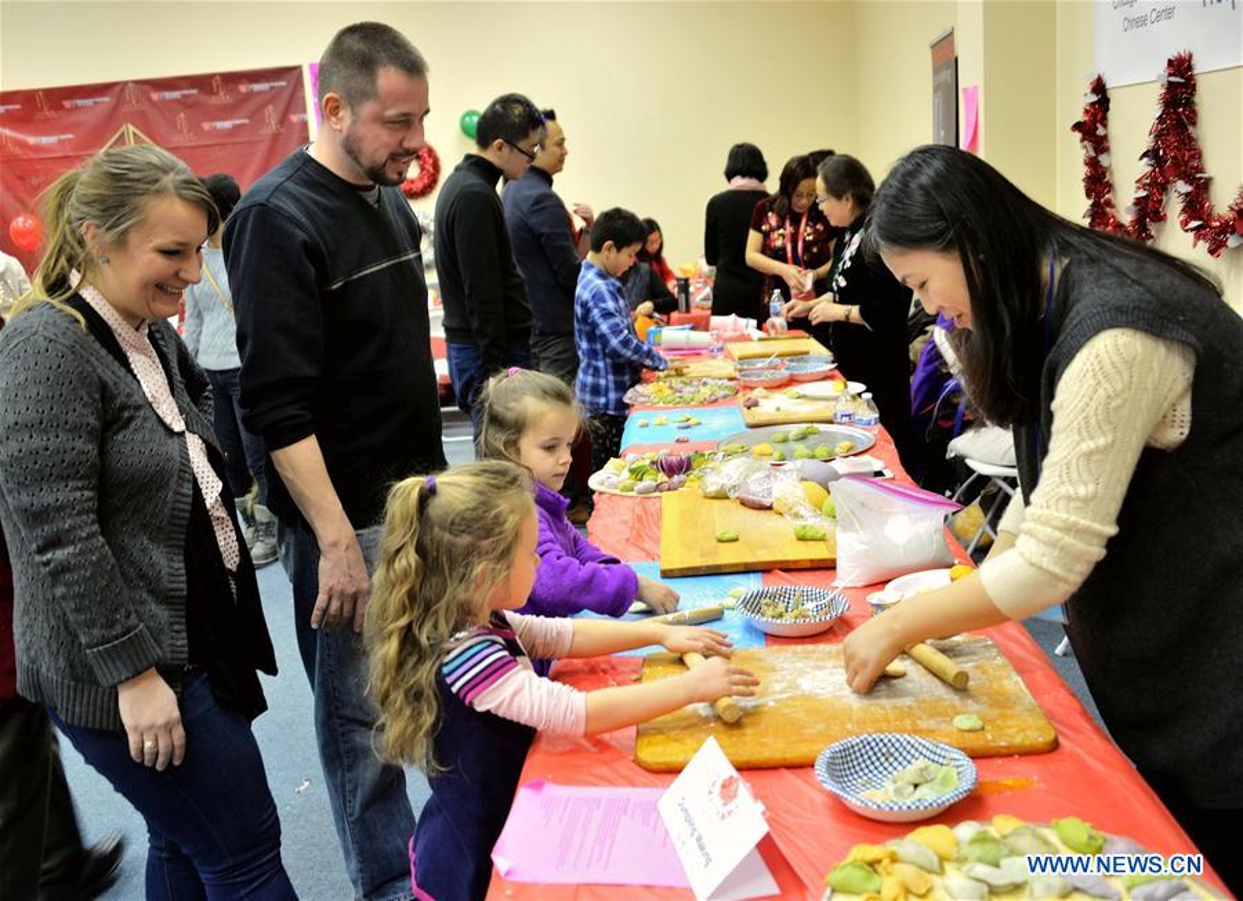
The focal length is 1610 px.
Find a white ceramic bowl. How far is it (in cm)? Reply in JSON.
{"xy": [883, 764], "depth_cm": 183.8}
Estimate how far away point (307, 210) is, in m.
2.386
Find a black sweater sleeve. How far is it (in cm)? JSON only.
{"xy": [276, 322], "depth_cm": 233.5}
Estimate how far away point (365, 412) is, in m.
2.485
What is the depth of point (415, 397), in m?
2.553
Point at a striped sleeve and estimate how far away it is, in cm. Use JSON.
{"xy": [477, 665], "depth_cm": 199.2}
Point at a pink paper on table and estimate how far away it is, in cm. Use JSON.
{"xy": [587, 838], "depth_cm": 181.4}
